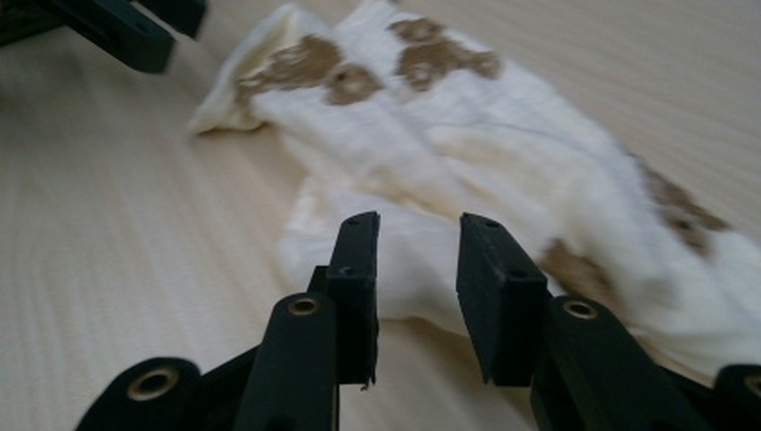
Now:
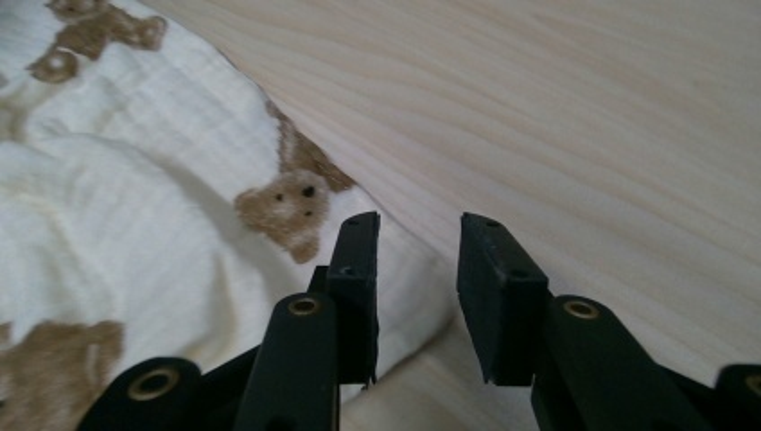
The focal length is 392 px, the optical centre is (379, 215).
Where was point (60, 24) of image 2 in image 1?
[400, 45]
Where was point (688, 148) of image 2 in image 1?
out of view
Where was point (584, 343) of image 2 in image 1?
on the gripper
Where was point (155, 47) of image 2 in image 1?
[493, 77]
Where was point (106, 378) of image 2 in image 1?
hidden
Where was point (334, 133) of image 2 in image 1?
[691, 180]
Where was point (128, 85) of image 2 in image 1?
[483, 105]
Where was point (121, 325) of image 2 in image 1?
hidden
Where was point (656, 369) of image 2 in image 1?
on the gripper
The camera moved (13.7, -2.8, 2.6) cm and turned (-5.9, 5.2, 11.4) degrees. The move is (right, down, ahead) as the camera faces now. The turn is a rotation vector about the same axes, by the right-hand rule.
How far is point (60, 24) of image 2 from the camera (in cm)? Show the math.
In image 1: (400, 45)
Lens distortion: small
Without the rotation = (400, 45) rotated by (5.9, -5.2, -11.4) degrees = (325, -3)
Disparity in x = 325 - 60 = 265 px
Pixels from centre = 325 - 379 = -54 px
Depth = (focal length · move right - pixels from centre · move ahead) / disparity = (392 · 13.7 - (-54) · 2.6) / 265 = (5370.4 - (-140.4)) / 265 = 5510.8 / 265 = 20.8 cm
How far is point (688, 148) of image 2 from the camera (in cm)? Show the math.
In image 1: out of view, so can't triangulate
Depth by eye ≈ 14.4 cm
